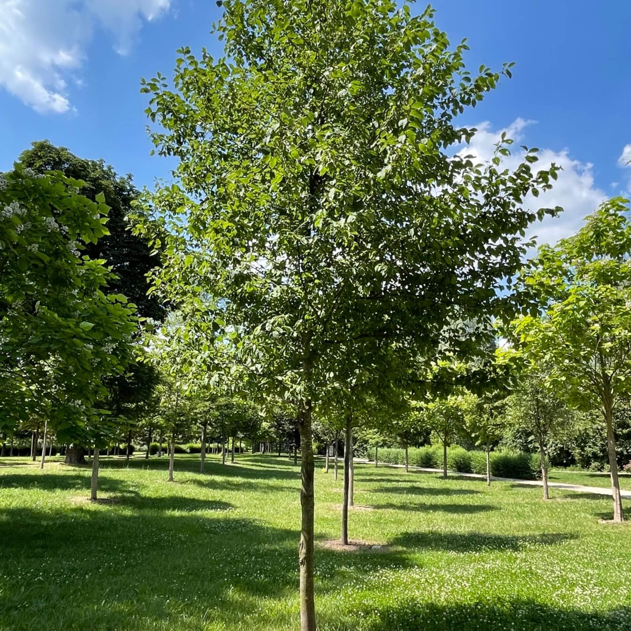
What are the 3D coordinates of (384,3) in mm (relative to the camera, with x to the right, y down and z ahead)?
(700, -3156, 4621)

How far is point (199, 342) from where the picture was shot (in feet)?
15.1

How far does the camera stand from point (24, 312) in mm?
3691

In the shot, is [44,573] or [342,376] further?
[44,573]

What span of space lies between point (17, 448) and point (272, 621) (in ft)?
180

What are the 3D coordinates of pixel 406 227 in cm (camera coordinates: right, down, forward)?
(81, -78, 408)

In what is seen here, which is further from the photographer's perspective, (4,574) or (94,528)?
(94,528)

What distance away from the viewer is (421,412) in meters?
25.6

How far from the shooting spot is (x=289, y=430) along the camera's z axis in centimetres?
4891

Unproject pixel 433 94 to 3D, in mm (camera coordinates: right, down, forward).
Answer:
(1092, -2037, 4211)

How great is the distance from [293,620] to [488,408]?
22861 mm

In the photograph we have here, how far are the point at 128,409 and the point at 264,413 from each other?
15120mm

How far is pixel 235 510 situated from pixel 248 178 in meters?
12.3

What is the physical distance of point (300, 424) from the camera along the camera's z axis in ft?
15.8

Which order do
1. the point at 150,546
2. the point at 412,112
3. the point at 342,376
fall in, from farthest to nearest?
1. the point at 150,546
2. the point at 342,376
3. the point at 412,112

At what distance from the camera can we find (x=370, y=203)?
3.97 metres

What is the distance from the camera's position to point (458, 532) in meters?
11.3

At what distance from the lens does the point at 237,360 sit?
4.47 metres

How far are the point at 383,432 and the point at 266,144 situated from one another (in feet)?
38.8

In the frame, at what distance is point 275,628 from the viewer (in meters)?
5.11

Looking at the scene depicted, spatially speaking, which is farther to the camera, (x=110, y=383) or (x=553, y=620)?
(x=110, y=383)

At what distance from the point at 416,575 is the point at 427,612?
5.69 ft

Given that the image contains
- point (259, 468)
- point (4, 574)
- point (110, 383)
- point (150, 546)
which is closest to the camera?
point (4, 574)
